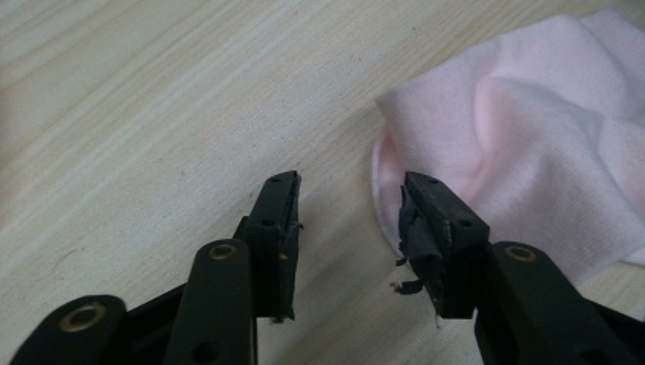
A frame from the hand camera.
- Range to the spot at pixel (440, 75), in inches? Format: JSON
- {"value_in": 4.2}
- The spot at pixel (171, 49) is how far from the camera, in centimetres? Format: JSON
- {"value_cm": 13.1}
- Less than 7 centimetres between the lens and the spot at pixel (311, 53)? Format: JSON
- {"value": false}
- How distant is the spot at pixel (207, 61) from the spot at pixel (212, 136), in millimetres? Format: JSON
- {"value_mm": 31}
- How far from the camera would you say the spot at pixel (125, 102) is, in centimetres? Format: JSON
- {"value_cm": 12.6}
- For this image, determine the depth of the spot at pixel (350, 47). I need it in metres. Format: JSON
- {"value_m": 0.130}
